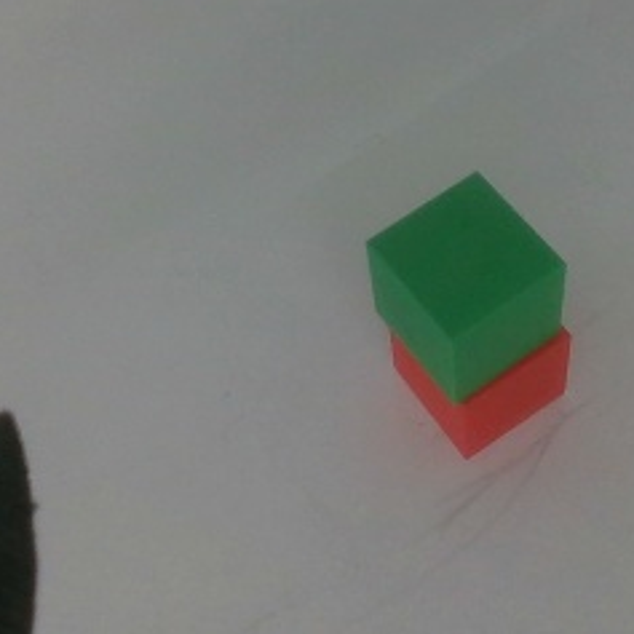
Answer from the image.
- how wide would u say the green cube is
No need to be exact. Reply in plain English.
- The real-world width of the green cube is close to 6 cm.
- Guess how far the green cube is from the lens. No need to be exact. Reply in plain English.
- Measured from the camera, the green cube is 41 cm away.
